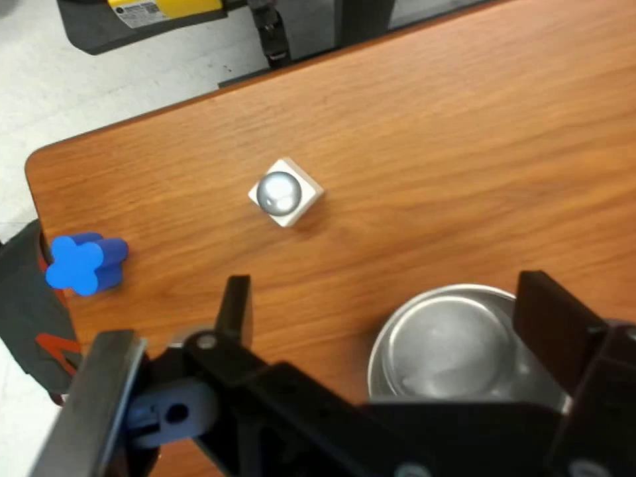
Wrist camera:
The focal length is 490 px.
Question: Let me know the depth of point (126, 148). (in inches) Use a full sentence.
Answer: Point (126, 148) appears at a camera distance of 13.6 inches.

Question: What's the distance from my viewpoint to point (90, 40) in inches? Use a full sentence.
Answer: The camera sees point (90, 40) at a depth of 15.0 inches.

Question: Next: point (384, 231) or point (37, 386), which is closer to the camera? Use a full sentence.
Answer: Of point (384, 231) and point (37, 386), the shallower in depth is point (384, 231).

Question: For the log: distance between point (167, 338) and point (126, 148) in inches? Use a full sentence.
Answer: The estimated distance from point (126, 148) to point (167, 338) is 5.6 inches.

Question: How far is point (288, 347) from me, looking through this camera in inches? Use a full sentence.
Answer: Point (288, 347) is at a depth of 14.1 inches.

